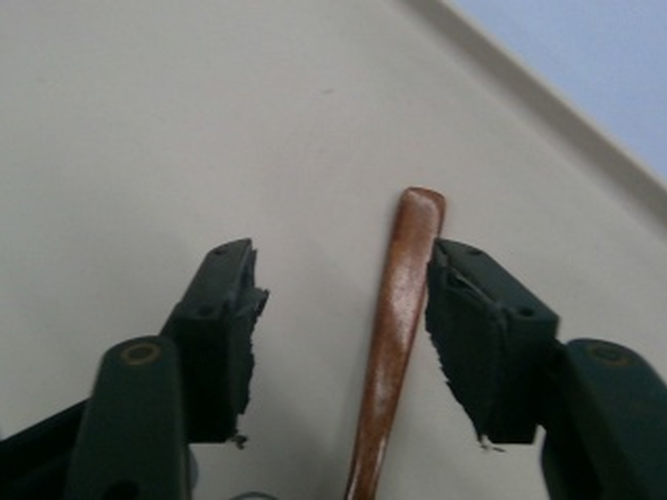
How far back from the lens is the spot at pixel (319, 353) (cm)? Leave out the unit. 15.4
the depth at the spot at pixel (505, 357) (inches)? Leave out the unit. 2.9
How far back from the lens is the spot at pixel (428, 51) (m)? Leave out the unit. 0.176
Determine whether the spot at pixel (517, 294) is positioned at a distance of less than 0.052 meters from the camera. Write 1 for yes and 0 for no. 0
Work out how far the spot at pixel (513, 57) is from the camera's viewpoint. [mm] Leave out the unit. 165
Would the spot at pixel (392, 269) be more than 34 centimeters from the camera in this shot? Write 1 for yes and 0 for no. 0
